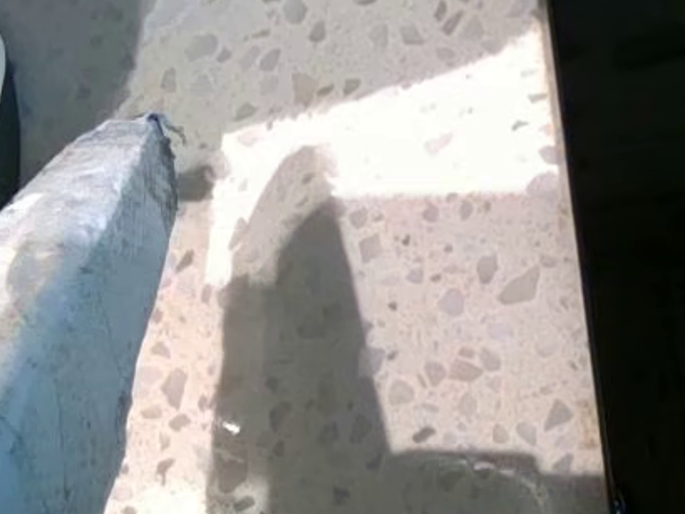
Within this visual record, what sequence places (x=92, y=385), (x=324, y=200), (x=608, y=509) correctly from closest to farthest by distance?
1. (x=92, y=385)
2. (x=608, y=509)
3. (x=324, y=200)

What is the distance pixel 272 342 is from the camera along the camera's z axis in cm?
15.3

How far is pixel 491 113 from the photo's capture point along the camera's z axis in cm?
15.4

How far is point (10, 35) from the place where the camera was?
0.186 meters

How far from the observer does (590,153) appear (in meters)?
0.140

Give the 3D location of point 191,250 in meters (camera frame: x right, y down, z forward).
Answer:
(-0.021, -0.001, 0.162)

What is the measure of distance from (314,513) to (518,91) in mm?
65

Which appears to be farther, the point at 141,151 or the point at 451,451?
the point at 451,451

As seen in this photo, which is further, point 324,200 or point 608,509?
point 324,200

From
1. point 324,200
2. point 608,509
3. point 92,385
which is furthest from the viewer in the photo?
point 324,200

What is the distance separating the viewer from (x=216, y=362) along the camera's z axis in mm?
154

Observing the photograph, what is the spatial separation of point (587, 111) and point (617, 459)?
0.150ft

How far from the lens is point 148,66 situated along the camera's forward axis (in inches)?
6.94

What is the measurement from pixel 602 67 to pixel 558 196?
0.018 m

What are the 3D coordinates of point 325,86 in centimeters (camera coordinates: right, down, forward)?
(-0.2, -2.6, 16.5)

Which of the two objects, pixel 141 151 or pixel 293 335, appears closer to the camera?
pixel 141 151

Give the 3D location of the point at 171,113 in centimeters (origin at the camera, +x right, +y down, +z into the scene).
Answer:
(-2.6, -2.2, 17.1)

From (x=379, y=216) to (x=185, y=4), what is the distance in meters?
0.052

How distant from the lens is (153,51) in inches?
6.97

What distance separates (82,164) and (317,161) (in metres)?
0.079

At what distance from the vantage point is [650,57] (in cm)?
14.1

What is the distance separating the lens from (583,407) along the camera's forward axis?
13.6 centimetres

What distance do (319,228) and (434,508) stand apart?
1.68 inches
